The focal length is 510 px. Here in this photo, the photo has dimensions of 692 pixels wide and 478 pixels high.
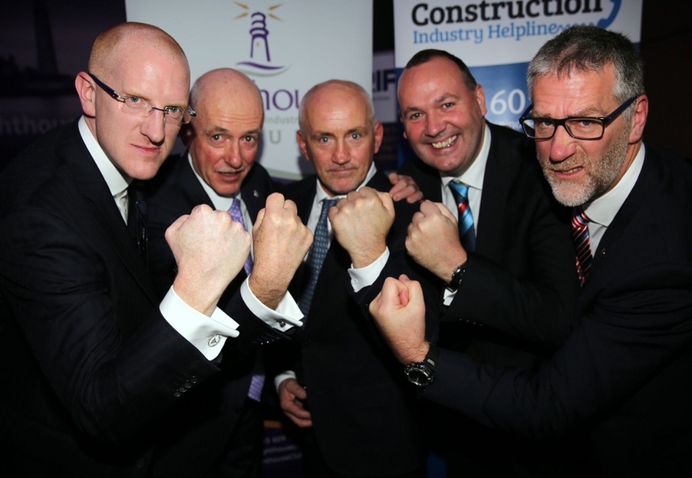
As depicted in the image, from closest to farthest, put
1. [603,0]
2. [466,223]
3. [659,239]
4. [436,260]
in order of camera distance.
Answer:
1. [659,239]
2. [436,260]
3. [466,223]
4. [603,0]

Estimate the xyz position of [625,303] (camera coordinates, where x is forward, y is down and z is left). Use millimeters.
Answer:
(1695, 215, -934)

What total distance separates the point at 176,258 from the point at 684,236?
1613 millimetres

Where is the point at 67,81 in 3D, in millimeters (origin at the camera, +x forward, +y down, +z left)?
(3961, -1225, 2174)

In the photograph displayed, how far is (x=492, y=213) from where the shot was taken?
8.00ft

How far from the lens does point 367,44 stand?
145 inches

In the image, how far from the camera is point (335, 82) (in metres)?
2.62

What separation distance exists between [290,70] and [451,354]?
253 cm

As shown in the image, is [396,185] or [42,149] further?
[396,185]

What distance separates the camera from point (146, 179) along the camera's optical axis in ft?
7.14

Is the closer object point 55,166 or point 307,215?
point 55,166

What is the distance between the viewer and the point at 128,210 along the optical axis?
2100 mm

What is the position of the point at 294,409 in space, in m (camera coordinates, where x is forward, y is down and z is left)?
(2.60, 0.87, 0.26)

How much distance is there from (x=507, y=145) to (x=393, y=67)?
264cm

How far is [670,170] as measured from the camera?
1.86 metres

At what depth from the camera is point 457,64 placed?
278 centimetres

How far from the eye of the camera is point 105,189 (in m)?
1.75

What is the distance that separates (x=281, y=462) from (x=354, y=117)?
2552 mm

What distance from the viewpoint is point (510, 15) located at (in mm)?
3604

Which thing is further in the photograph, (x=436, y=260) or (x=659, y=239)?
(x=436, y=260)

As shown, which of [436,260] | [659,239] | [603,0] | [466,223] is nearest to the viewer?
[659,239]

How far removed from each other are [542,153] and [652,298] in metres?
0.67

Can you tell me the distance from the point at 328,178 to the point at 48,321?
57.5 inches
